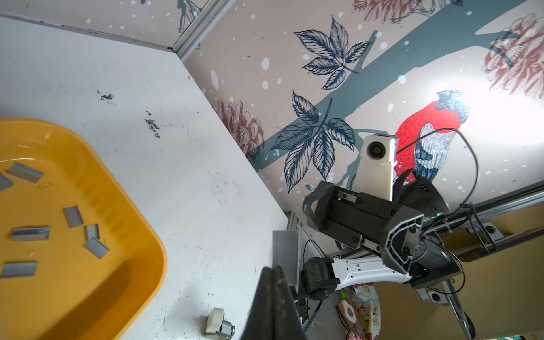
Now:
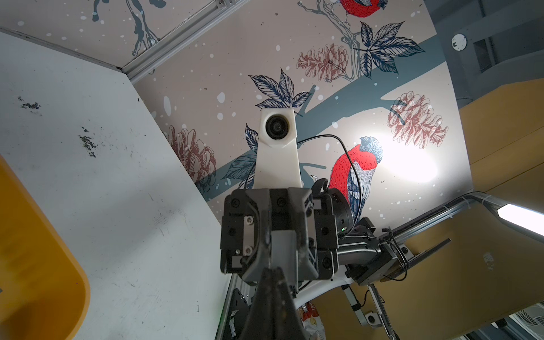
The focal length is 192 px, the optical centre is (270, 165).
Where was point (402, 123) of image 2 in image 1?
[508, 65]
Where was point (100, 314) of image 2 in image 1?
[178, 269]
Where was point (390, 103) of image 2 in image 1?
[491, 38]
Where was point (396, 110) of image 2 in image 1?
[500, 46]
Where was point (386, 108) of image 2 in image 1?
[484, 46]
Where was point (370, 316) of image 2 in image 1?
[434, 294]
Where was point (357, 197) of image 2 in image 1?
[427, 166]
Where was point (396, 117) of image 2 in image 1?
[499, 58]
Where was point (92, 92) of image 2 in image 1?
[150, 76]
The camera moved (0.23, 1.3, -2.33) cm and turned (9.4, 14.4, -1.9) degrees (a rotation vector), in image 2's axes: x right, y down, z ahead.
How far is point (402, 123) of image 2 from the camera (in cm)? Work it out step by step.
Same point in image 1: (508, 65)
Lens distortion: small, but non-square pixels can throw off triangulation
Depth ≈ 67.6 cm
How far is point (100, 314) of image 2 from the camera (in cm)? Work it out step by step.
Same point in image 1: (178, 269)
Lens distortion: small, but non-square pixels can throw off triangulation
Depth ≈ 27.9 cm
